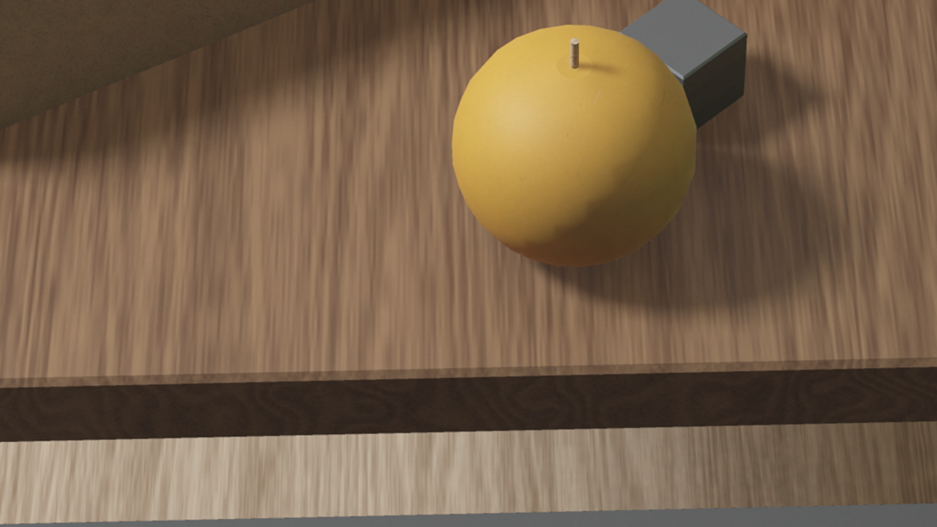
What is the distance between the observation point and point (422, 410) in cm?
98.1

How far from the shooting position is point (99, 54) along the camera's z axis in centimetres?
103.8

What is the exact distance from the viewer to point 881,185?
3.327 feet

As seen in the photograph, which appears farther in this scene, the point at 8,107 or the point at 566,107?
the point at 8,107

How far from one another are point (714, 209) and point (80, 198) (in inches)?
7.76

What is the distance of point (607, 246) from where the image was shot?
3.161ft

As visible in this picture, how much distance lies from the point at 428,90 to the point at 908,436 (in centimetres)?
88.7

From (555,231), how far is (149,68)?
0.558 ft

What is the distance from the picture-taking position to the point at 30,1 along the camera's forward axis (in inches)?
39.66

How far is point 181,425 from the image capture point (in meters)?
0.98

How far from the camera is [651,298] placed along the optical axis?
0.98 metres

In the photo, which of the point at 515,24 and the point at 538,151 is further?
the point at 515,24

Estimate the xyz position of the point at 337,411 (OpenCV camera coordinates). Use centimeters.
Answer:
(-3.9, 4.4, 98.1)

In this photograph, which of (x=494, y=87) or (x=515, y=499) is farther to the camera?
(x=515, y=499)

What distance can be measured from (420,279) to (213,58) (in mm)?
118

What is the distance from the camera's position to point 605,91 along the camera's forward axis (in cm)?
95.1

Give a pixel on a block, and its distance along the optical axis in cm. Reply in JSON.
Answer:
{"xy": [696, 53], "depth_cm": 101.3}

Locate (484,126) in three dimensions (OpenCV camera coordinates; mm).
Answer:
(5, -40, 957)
